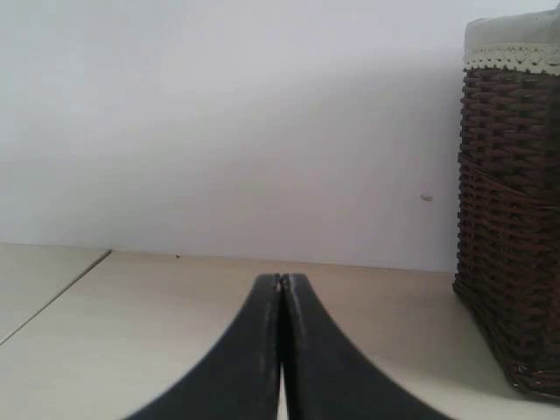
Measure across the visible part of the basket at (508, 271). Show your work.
True size: about 30.2 cm
Edges: (506, 69), (506, 375)
Apparent size = 375 - 69 = 306 px
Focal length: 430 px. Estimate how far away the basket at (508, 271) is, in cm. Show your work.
Distance from the camera = focal length * true size / apparent size = 430 * 30.2 / 306 = 42.4 cm
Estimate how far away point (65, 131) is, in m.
0.677
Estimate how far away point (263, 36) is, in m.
0.588
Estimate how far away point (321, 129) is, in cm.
61.7
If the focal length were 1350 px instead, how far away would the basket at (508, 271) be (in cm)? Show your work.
Distance from the camera = focal length * true size / apparent size = 1350 * 30.2 / 306 = 133.2 cm
